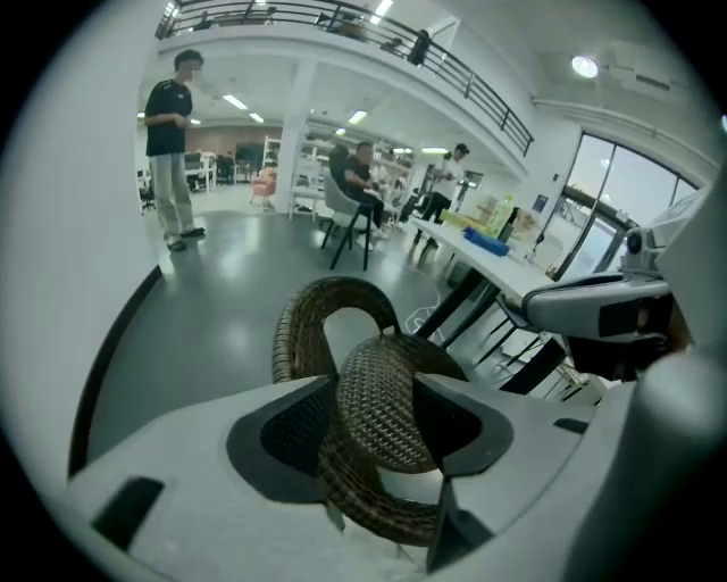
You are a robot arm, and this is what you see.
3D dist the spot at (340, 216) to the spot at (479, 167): 5.96 m
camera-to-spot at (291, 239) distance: 1.83 m
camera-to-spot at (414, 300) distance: 1.52 m
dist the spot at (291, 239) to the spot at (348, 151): 1.40 m
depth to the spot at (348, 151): 1.91 m
